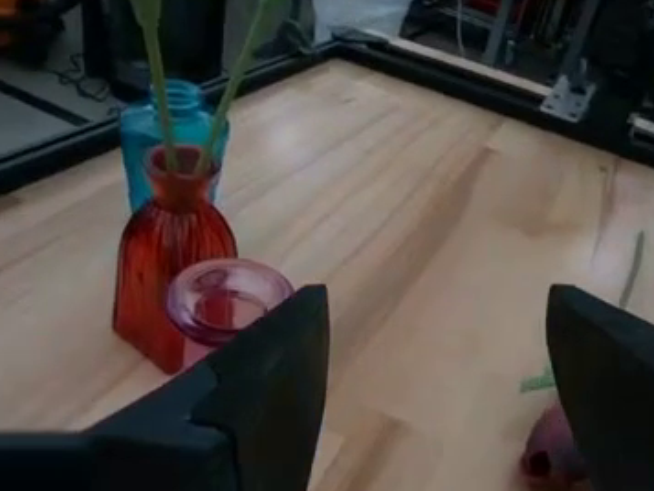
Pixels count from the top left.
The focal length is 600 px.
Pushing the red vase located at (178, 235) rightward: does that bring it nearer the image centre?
yes
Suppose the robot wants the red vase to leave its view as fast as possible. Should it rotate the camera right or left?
right
